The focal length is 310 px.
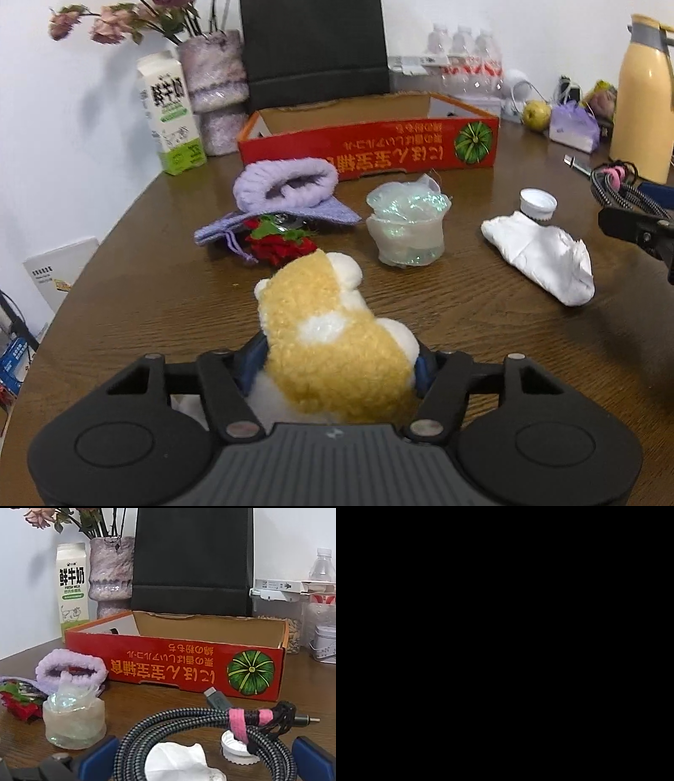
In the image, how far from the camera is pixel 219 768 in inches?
9.49

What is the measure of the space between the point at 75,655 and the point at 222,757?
0.25 meters

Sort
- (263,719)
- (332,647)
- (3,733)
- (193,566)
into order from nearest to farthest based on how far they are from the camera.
(263,719), (3,733), (332,647), (193,566)

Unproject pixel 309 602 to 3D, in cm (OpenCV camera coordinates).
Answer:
(29.1, -9.0, 58.3)

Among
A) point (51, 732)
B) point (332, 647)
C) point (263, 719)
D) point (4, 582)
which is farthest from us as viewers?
point (4, 582)

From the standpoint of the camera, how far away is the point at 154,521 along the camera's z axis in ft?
2.07

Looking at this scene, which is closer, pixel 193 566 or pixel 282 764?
pixel 282 764

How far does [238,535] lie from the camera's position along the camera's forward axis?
0.56m

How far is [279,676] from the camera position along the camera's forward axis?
0.35 meters

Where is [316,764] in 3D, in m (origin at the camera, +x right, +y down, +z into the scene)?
(0.055, 0.046, 0.100)

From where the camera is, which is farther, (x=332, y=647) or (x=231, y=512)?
(x=231, y=512)

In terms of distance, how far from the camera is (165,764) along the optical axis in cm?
23.3

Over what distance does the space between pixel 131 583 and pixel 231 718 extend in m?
0.58

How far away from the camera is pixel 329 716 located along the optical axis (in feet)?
1.05

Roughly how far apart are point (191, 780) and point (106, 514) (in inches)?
28.07

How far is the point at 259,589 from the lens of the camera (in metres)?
0.58

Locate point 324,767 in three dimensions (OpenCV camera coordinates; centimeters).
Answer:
(5.5, 4.4, 9.3)

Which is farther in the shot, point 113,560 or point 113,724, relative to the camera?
point 113,560

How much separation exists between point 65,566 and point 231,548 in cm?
37.6

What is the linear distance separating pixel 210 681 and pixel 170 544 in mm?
355

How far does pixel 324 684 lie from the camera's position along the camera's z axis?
422mm

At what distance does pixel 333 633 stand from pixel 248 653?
25.7 centimetres

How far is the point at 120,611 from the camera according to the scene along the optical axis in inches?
28.03
